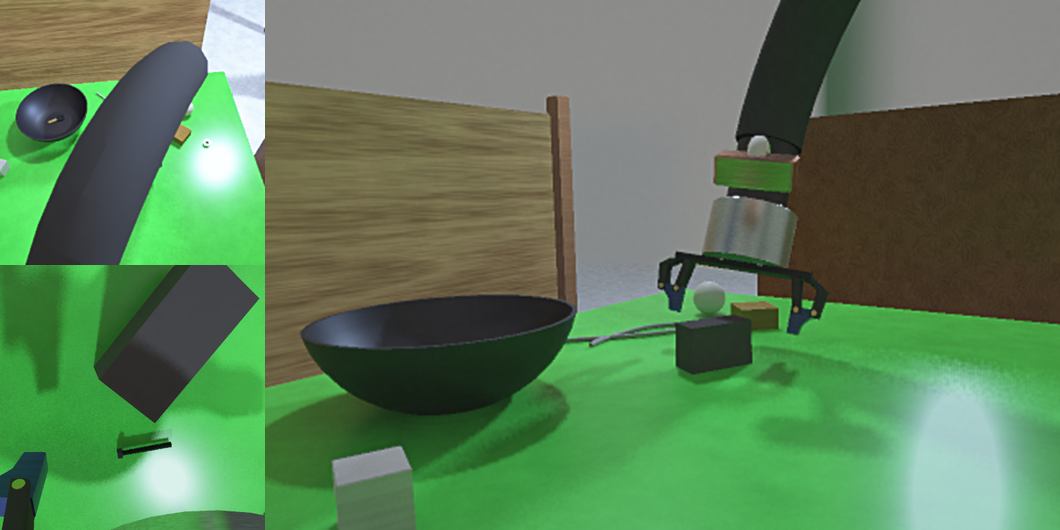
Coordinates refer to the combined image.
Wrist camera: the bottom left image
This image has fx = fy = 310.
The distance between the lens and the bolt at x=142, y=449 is 14.9 centimeters.
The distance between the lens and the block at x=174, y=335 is 10.6 centimeters.
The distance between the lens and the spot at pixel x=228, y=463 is 16.3 centimeters.
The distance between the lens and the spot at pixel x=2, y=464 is 14.2 centimeters.
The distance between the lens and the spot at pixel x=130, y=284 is 13.5 centimeters.
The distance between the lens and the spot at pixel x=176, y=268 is 12.4 centimeters.
